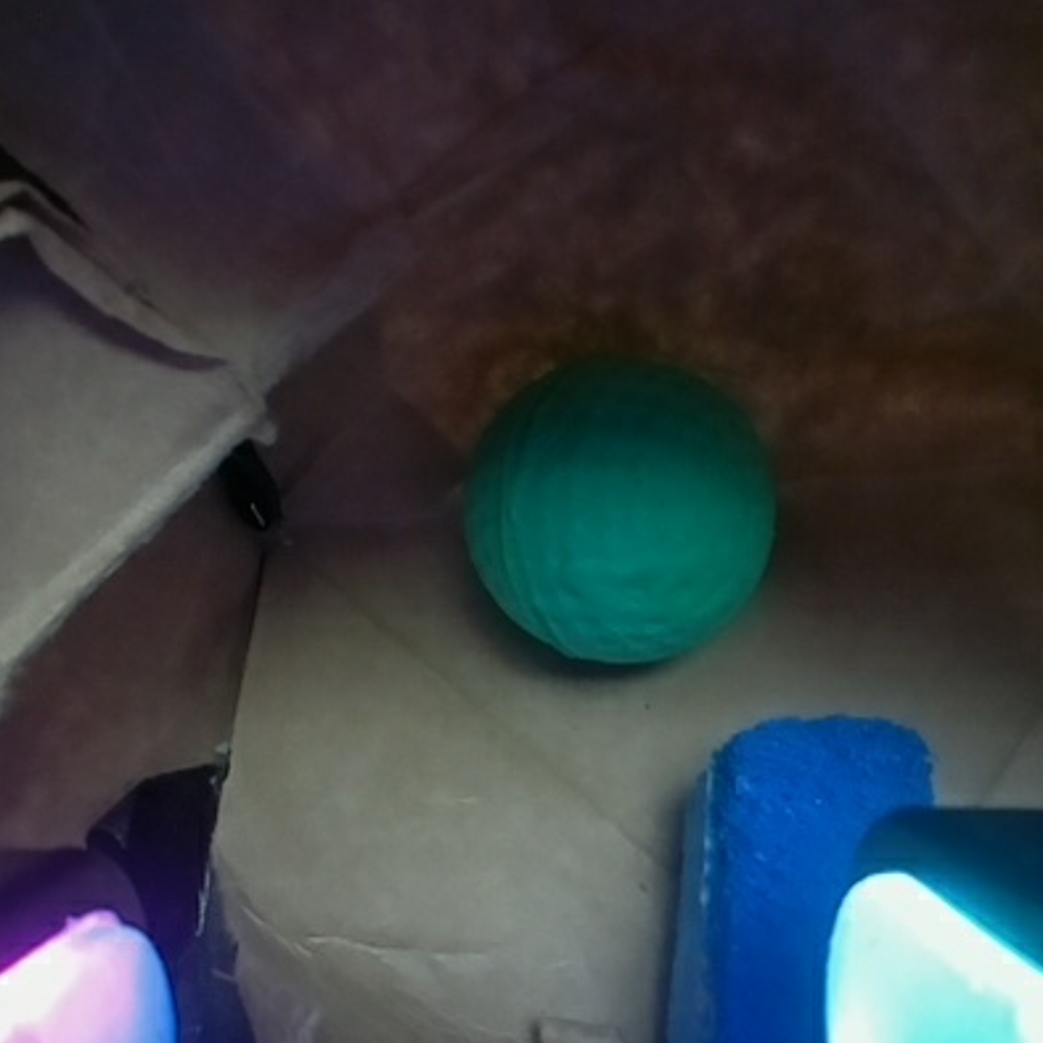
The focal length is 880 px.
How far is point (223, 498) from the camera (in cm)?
12.7
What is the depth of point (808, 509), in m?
0.131
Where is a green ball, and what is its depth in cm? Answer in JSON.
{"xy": [620, 506], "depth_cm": 10.2}
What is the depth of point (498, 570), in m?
0.110
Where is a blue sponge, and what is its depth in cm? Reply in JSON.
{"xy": [787, 925], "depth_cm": 8.4}
